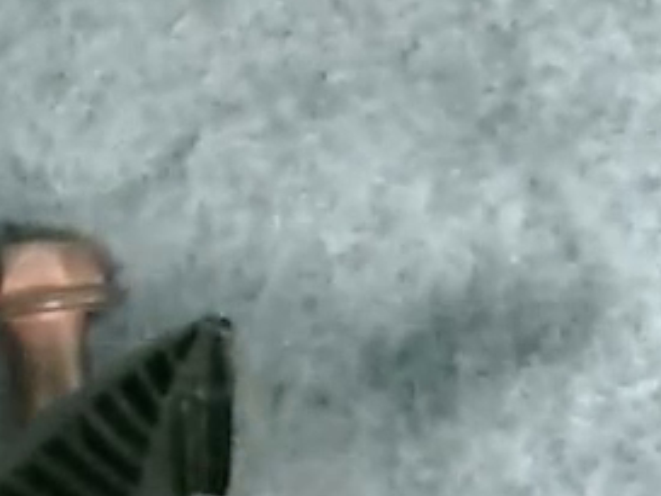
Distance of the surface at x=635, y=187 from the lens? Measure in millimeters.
153

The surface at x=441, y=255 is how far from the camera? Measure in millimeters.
150

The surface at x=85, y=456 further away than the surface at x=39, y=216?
Nope.

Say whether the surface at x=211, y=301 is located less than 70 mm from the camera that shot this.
Nope.

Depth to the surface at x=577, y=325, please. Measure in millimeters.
149

